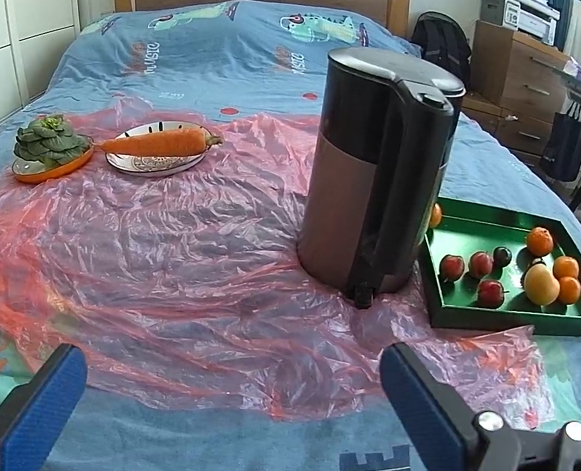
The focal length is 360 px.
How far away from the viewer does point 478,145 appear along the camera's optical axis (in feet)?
2.607

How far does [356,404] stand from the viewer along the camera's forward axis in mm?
272

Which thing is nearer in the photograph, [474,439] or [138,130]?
[474,439]

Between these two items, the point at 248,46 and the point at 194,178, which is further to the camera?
the point at 248,46

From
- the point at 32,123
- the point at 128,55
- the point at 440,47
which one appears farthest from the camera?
the point at 440,47

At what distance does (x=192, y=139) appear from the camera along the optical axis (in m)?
0.558

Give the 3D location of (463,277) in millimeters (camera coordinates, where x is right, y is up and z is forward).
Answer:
(221, -52, 412)

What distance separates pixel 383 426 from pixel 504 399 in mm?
131

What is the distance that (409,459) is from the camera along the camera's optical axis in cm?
23.7

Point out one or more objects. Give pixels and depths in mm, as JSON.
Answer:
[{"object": "kettle", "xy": [376, 178], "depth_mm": 296}]

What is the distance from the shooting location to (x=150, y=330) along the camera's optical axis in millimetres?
309

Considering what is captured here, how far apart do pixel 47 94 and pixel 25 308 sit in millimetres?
996

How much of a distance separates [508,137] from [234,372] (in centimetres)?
193.7

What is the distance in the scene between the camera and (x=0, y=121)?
1035 mm

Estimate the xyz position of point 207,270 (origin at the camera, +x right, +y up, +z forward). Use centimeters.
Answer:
(-9.0, -3.9, 38.1)

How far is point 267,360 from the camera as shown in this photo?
0.298m

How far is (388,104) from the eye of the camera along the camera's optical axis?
10.10 inches

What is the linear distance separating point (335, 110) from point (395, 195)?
0.102 meters
